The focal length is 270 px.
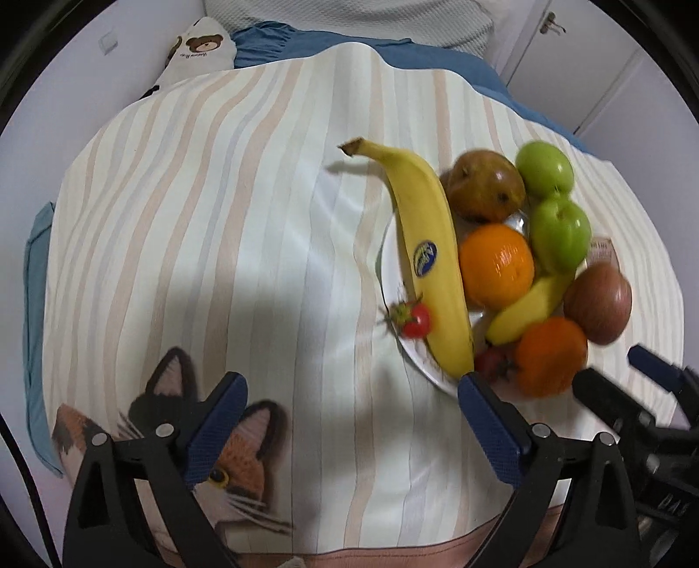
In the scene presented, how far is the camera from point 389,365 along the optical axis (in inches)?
6.75

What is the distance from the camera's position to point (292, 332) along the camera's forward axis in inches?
6.34

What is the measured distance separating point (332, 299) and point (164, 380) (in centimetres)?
12.6

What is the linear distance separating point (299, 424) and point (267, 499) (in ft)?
0.182

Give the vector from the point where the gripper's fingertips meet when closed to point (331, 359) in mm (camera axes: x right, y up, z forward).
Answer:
(-11, -5, 30)

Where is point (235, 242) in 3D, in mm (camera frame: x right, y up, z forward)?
(-75, 35, 163)

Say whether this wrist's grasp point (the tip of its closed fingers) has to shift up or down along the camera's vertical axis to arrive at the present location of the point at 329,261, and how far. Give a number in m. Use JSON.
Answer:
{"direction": "up", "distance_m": 0.056}

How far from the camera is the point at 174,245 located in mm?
157

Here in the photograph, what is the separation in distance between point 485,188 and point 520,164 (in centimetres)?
5.2

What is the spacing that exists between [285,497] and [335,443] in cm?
5.0

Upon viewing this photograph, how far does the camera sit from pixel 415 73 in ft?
0.701

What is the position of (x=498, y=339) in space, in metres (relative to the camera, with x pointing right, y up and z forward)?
(0.115, -0.035, 0.180)

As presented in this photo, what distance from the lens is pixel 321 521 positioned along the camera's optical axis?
0.125m

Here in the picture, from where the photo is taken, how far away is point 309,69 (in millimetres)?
206

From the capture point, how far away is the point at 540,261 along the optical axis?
0.551 ft

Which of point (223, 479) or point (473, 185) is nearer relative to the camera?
point (223, 479)

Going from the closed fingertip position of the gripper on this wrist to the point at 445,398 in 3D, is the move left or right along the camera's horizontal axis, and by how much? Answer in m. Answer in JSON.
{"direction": "right", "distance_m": 0.070}

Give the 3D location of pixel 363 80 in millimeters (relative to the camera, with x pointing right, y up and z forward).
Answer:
(15, 217, 205)

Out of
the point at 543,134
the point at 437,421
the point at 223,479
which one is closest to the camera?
the point at 223,479

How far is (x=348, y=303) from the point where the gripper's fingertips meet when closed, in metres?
0.051

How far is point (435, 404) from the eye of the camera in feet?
0.550

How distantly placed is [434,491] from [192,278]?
0.219 metres

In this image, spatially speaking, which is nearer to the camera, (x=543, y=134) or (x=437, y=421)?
(x=437, y=421)

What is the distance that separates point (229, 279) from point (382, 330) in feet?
0.353

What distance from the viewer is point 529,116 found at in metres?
0.250

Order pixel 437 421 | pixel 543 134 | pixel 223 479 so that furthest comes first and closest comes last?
pixel 543 134 → pixel 437 421 → pixel 223 479

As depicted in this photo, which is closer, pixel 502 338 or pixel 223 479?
pixel 223 479
